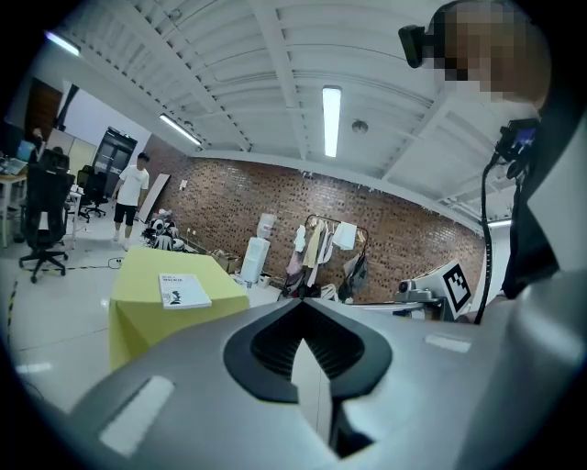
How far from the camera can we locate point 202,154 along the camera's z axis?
3.308 m

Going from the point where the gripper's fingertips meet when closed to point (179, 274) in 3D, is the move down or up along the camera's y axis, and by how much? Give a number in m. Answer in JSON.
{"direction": "down", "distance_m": 0.168}

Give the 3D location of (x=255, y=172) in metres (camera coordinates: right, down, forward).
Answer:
(-0.984, -1.362, 2.941)

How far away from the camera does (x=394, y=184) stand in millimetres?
2432

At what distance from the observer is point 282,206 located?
9.073 feet

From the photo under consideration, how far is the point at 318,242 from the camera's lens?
195.0cm

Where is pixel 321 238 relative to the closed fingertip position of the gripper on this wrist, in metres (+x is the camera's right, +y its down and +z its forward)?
(0.324, 0.042, 1.861)

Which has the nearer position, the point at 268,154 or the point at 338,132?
the point at 338,132

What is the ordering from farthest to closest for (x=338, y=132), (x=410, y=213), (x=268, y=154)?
(x=268, y=154)
(x=410, y=213)
(x=338, y=132)

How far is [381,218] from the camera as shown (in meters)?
2.430

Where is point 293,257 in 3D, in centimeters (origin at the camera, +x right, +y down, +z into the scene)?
(-8.5, 40.6, 213.9)

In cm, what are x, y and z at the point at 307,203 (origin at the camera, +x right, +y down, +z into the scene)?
(18.2, -56.0, 268.7)

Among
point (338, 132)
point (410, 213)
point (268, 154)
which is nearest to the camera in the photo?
point (338, 132)

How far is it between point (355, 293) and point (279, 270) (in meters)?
1.538

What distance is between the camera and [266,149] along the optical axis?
116.75 inches

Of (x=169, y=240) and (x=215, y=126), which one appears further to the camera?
(x=215, y=126)

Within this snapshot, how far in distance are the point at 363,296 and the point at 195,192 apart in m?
4.726

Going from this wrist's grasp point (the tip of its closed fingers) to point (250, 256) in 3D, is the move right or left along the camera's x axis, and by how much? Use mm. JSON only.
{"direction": "left", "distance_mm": 880}

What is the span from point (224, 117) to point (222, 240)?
8.503 ft

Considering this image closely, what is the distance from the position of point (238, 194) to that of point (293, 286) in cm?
231.9

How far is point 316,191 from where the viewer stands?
8.787ft

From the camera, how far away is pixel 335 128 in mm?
1412

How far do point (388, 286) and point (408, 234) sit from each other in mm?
1103

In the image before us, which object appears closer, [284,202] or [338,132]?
[338,132]

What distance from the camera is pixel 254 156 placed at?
2981 mm

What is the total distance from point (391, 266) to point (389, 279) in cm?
25.3

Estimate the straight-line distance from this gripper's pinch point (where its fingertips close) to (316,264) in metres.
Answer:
2.037
